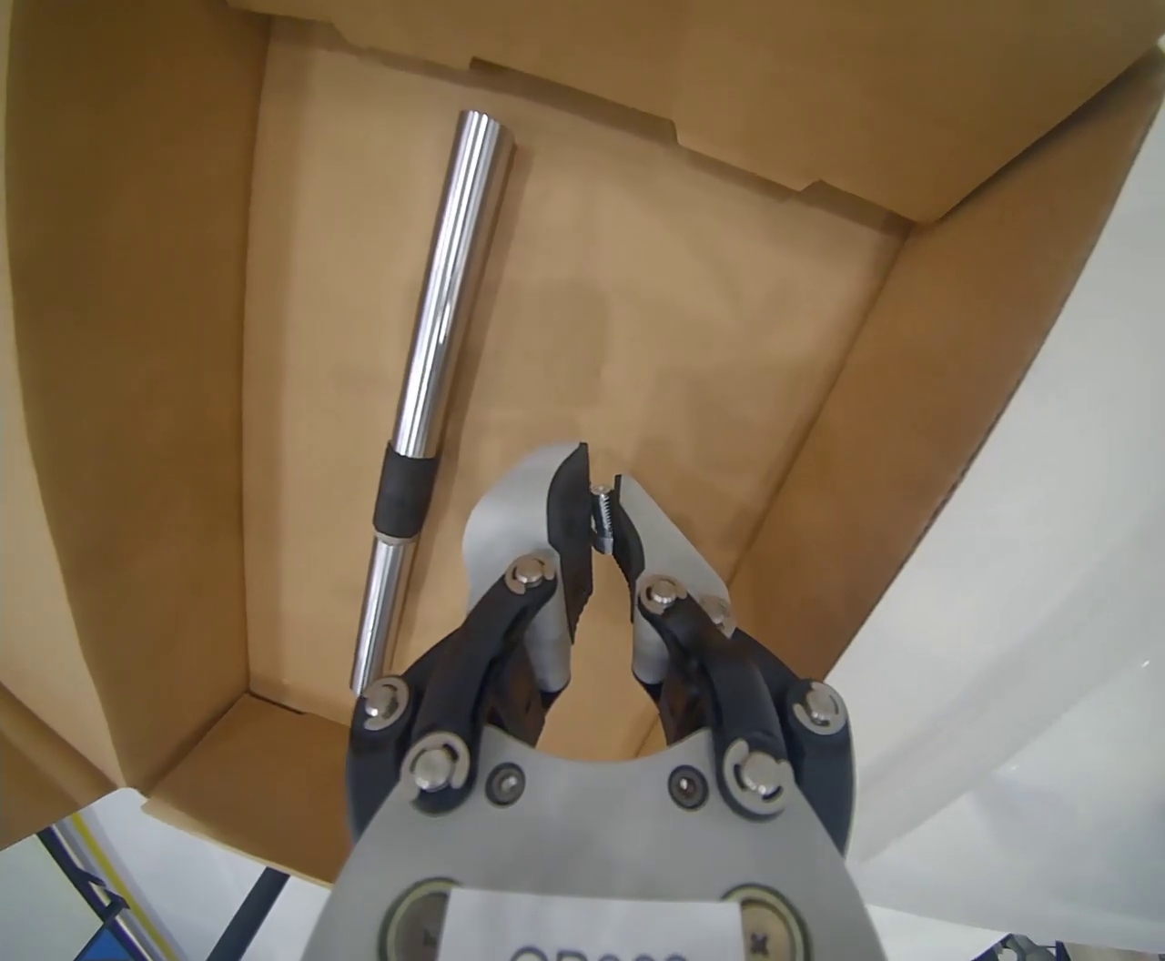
[INFO] width (the long metal rod seen at (483, 145)): 15 millimeters
[INFO] the long metal rod seen at (483, 145) distance from viewpoint: 119 millimeters
[INFO] distance between the long metal rod seen at (483, 145) and the small silver bolt seen at (434, 765): 148 millimeters
